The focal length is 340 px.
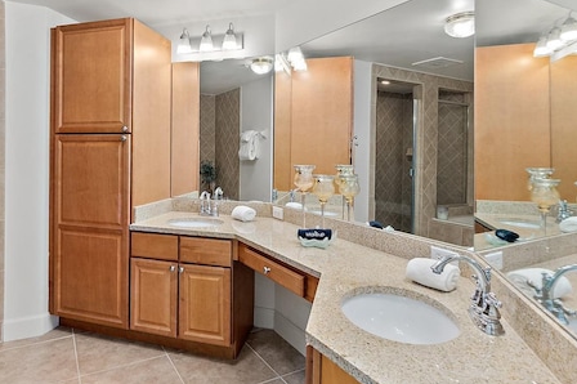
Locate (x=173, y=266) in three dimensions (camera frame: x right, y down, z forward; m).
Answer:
(-0.77, 0.48, 2.23)

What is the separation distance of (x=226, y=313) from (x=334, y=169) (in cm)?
113

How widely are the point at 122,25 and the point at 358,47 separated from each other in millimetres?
1581

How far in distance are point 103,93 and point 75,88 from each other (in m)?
0.24

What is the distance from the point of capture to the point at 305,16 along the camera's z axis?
7.35ft

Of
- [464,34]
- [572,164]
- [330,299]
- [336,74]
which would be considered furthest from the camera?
[336,74]

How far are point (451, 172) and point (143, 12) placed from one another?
7.60 ft

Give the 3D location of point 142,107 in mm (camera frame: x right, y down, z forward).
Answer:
(-1064, -612, 2312)

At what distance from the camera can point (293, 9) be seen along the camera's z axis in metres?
2.33

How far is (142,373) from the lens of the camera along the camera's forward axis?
6.84 feet

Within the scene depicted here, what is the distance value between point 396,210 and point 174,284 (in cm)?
144

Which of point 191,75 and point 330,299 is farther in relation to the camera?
point 191,75

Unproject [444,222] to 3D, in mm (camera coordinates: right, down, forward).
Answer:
(690, 126, 1682)

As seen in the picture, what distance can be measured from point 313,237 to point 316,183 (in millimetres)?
425

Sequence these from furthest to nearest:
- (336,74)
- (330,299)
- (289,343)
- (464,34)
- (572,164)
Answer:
(289,343), (336,74), (464,34), (330,299), (572,164)

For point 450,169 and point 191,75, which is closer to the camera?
point 450,169

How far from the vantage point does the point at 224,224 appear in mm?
2418

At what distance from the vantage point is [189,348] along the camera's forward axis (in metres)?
2.34

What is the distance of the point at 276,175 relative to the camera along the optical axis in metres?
2.58

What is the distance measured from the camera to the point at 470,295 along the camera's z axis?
1.35 metres

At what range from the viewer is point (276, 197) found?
2.61 metres

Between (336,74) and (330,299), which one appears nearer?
(330,299)

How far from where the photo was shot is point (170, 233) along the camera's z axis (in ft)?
7.28
